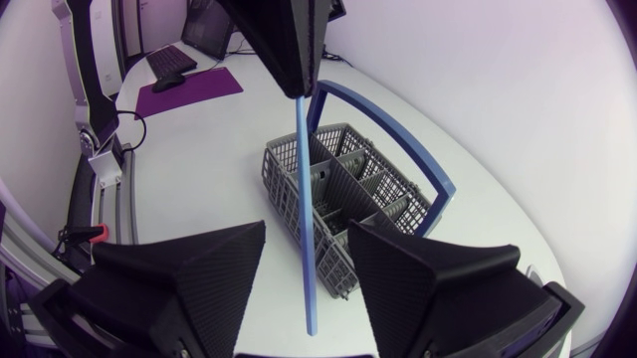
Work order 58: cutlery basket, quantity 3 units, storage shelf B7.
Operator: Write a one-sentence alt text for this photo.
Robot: A robot gripper's view of a gray compartmented basket with a blue handle on a white table, with a laptop in the background.
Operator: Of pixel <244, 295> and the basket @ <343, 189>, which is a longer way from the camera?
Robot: basket @ <343, 189>
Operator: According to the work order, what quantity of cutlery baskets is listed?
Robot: The work order lists a quantity of 3 units.
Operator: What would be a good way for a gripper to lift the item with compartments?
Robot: Grasp it by its handle and lift upright.
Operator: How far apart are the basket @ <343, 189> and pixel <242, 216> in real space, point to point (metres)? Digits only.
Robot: 0.171
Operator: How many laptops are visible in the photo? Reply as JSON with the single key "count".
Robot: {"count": 1}
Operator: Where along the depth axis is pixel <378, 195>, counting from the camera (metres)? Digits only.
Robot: 0.338
